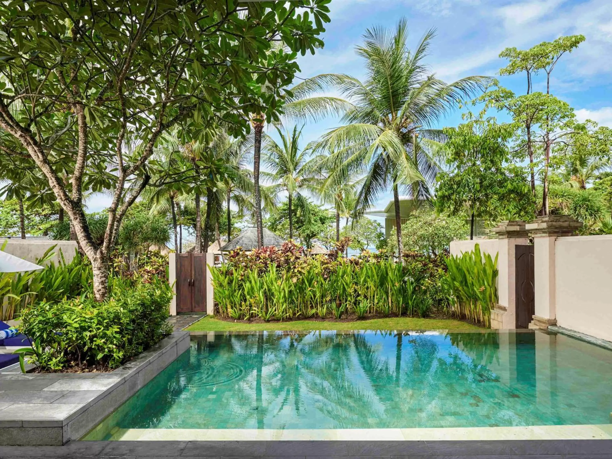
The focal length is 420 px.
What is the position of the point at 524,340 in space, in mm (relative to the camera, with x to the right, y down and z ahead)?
(3133, 1583, 5945)

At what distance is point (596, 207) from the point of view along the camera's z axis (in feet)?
58.6

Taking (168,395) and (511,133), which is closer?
(168,395)

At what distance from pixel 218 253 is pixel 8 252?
13.8 m

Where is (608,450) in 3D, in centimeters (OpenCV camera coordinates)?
(179, 131, 246)

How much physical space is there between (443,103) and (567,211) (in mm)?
8153

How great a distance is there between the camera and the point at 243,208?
27.5 metres

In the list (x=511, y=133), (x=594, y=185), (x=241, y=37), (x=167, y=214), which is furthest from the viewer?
(x=167, y=214)

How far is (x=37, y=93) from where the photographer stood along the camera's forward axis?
13.6 feet

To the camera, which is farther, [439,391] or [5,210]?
[5,210]

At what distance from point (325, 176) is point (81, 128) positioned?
22.9 metres

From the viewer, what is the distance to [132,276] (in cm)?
941

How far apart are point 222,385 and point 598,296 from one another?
16.6 feet

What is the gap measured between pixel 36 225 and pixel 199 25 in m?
29.6

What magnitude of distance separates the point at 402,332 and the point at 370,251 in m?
2.56

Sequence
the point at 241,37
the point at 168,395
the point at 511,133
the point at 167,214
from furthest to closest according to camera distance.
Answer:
the point at 167,214
the point at 511,133
the point at 168,395
the point at 241,37

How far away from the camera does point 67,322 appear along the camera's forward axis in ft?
11.9

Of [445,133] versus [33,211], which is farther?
[33,211]

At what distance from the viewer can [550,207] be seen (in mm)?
16750

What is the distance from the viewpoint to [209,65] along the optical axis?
3775 millimetres

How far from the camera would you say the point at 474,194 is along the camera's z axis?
11156 millimetres

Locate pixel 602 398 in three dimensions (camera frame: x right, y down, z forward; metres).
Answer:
(2.63, 1.50, 3.69)

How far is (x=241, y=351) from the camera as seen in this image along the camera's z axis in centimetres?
561
